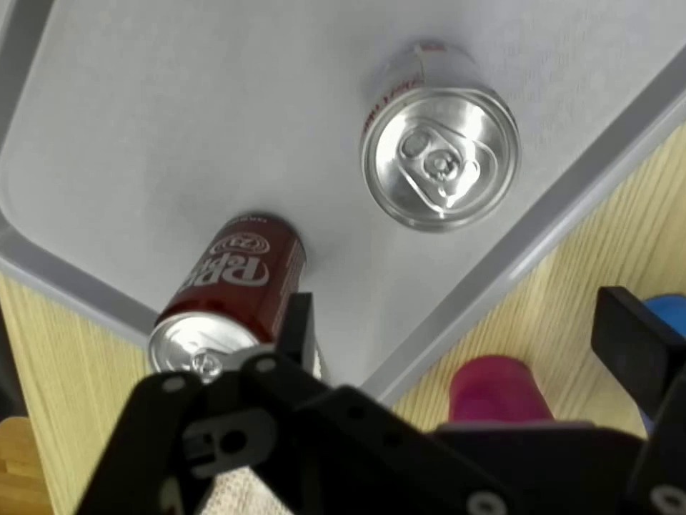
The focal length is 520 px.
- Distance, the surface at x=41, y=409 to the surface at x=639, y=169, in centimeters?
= 44.6
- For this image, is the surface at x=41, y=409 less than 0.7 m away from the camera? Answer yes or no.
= Yes.
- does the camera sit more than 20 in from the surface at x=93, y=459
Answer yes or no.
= No.
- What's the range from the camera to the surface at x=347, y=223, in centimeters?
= 30.7
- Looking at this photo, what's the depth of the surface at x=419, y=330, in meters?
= 0.336
